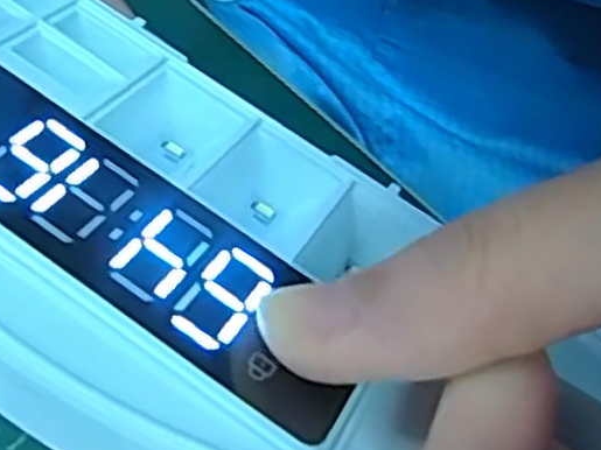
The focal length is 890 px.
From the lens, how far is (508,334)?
0.108 m

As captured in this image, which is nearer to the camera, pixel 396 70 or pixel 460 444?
pixel 460 444

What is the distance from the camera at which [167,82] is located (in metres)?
0.150

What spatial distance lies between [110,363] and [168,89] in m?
0.057

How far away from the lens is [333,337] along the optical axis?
0.109m

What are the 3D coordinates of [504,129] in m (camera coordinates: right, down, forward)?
(0.084, -0.040, 0.370)

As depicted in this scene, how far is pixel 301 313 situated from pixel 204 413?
17 millimetres

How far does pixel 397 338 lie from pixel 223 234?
1.24 inches

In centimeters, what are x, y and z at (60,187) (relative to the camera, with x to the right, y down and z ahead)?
(-3.3, -0.5, 12.1)

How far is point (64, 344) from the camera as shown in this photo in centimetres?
11.0

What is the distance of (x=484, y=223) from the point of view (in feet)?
0.361

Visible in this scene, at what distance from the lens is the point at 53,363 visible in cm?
11.0

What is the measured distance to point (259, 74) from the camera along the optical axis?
0.724 ft

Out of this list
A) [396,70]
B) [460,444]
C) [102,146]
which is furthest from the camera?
[396,70]

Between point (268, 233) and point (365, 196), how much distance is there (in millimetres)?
17

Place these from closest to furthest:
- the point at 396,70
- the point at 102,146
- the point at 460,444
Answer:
the point at 460,444 < the point at 102,146 < the point at 396,70

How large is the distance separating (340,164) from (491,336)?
0.049m

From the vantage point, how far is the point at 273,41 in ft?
1.194

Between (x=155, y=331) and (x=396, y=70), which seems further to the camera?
(x=396, y=70)

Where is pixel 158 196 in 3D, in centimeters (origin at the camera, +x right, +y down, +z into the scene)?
(-2.0, -0.4, 12.5)

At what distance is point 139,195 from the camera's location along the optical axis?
125 millimetres
